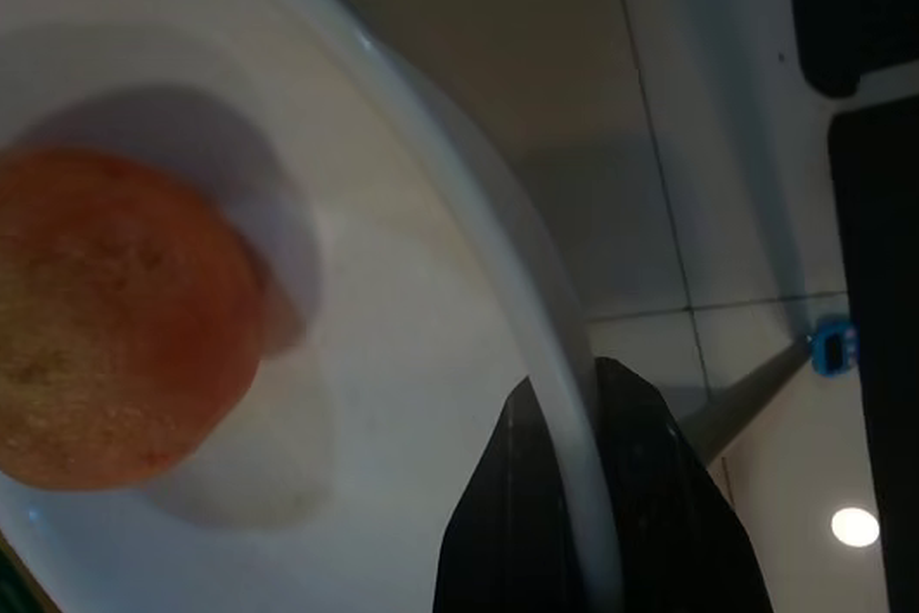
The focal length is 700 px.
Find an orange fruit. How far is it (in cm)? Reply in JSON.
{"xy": [104, 319], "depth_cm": 11.6}
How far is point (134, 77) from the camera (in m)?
0.118
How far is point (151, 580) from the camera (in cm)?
16.3
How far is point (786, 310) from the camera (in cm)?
83.7
